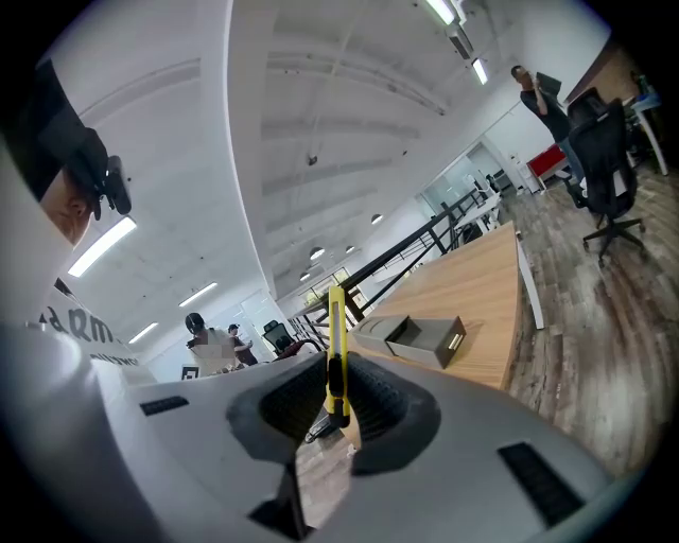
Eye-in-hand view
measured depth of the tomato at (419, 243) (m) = Not in frame.
the surface at (326, 192) distance from lens (m) = 4.6
